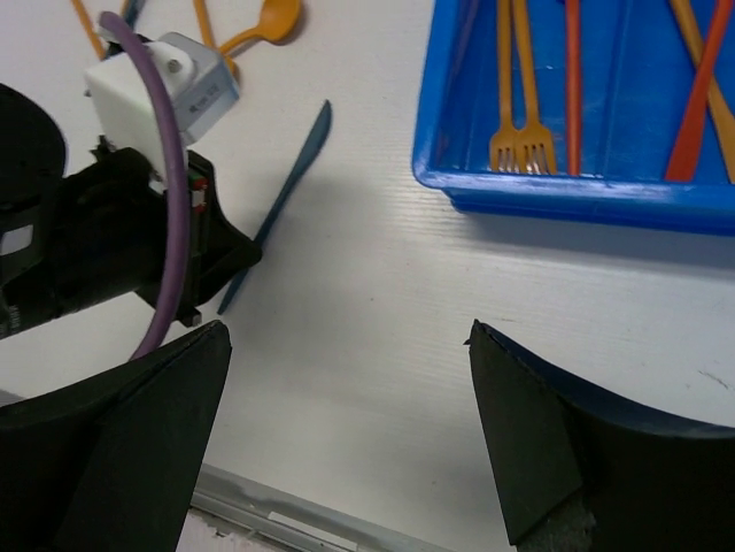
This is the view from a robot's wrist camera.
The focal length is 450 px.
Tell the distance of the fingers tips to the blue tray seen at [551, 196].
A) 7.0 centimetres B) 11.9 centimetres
B
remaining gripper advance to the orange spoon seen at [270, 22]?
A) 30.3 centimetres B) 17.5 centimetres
A
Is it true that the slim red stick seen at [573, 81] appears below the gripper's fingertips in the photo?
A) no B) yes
A
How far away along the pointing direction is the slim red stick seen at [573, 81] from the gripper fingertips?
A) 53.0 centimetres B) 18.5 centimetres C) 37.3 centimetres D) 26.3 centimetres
B
